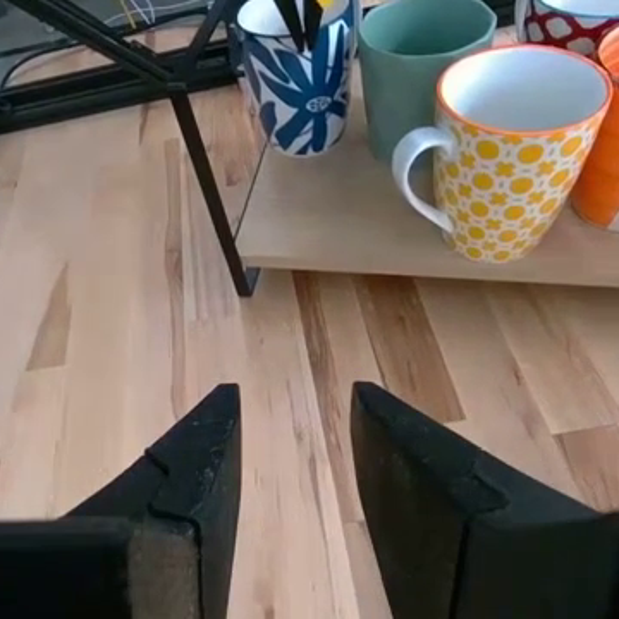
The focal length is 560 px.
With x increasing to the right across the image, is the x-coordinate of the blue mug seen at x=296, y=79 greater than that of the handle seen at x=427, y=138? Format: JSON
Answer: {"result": "no"}
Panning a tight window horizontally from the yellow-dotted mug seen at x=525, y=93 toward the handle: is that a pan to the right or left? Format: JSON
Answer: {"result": "left"}
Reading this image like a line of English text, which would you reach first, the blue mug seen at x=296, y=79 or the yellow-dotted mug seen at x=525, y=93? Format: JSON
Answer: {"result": "the blue mug"}
